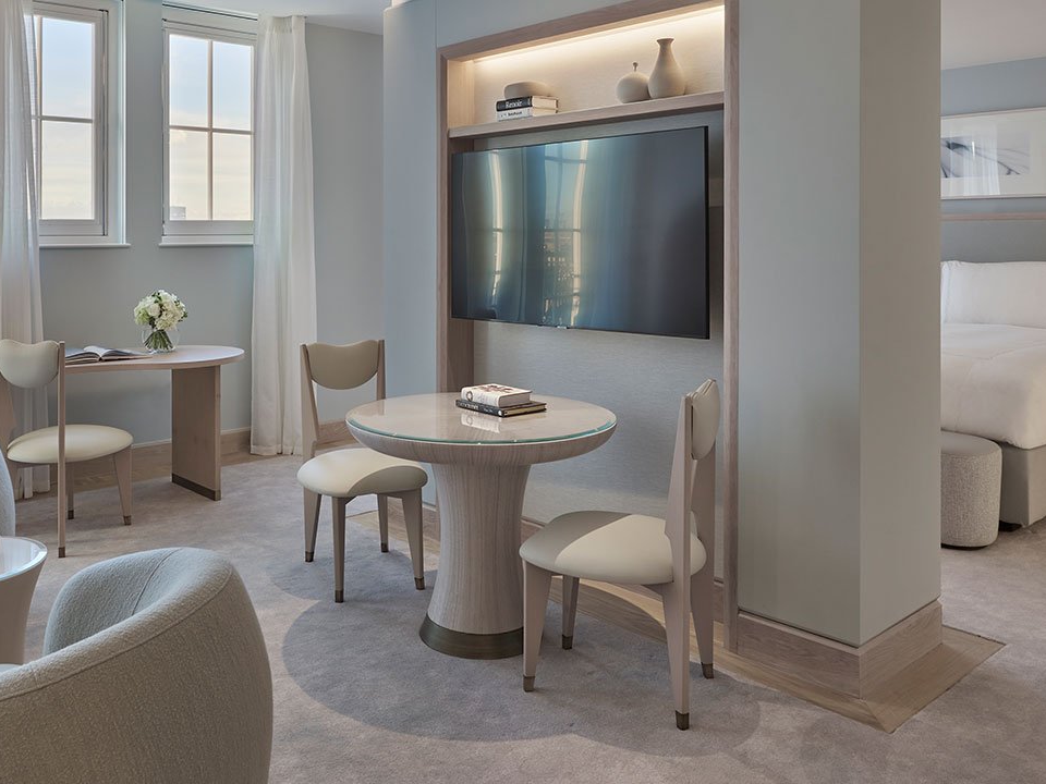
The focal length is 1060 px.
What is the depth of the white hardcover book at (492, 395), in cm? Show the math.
Edges: (461, 389), (532, 400)
Physical size ≈ 22.0 cm
Apparent size = sqrt((532 - 461)^2 + (400 - 389)^2) = 72 px
Distance from the camera = focal length * physical size / apparent size = 1060 * 22.0 / 72 = 323.9 cm
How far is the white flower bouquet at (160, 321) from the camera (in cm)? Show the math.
Edges: (160, 289), (160, 353)
Physical size ≈ 30.6 cm
Apparent size = 353 - 289 = 64 px
Distance from the camera = focal length * physical size / apparent size = 1060 * 30.6 / 64 = 506.8 cm
